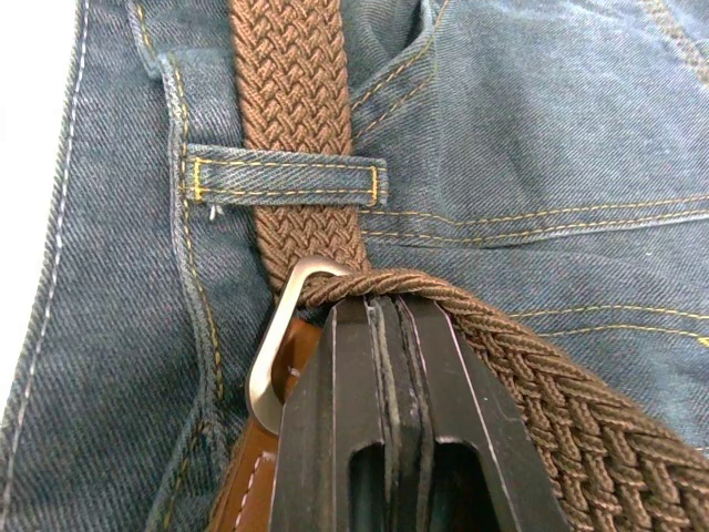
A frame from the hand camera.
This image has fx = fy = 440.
The camera is separated from the spot at (628, 149) by 5.8 inches.
Of the spot at (81, 395) and the spot at (209, 55), the camera is farther from the spot at (209, 55).
When the spot at (99, 17) and the spot at (82, 392) are compared by camera distance, the farther is the spot at (99, 17).
Measured from the camera, the spot at (345, 45) is 4.7 inches away.
The estimated depth of the spot at (690, 376) from the camera is 4.5 inches.
The segment joining the spot at (628, 149) and the spot at (345, 45) has a length of 4.0 inches.
